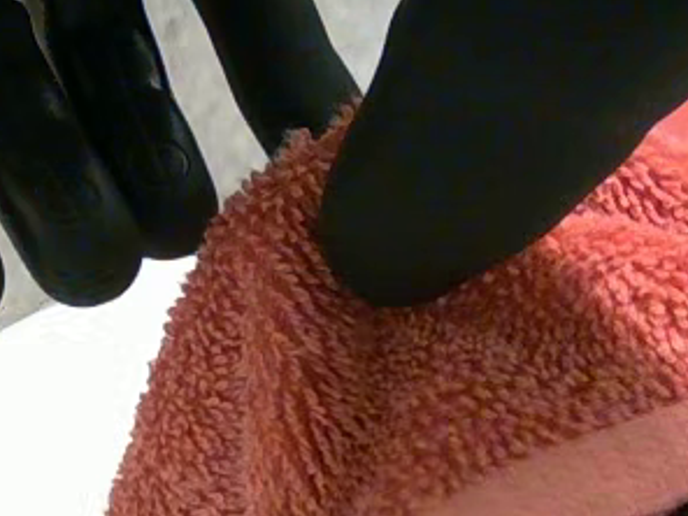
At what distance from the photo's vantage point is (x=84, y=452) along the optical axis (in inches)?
18.34

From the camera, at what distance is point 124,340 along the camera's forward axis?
603 millimetres

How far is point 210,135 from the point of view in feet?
2.646

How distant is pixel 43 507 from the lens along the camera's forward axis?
0.425 m

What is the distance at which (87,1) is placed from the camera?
13.8 cm

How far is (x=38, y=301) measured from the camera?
2.421 ft

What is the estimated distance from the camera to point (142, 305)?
0.658 meters

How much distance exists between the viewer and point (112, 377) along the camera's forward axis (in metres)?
0.548

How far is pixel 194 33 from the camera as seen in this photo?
0.785m
